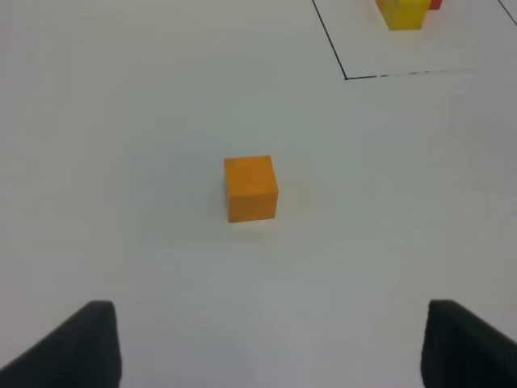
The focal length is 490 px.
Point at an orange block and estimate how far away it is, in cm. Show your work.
Position in the image: (252, 188)
Endpoints: (248, 157), (254, 220)
Span in pixels = √((254 - 248)² + (220 - 157)²) = 63 px
Actual span ≈ 5.5 cm
Depth = focal length · actual span / span in pixels = 490 · 5.5 / 63 = 42.8 cm
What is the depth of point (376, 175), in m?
0.463
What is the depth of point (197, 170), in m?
0.459
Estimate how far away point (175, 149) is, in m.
0.474
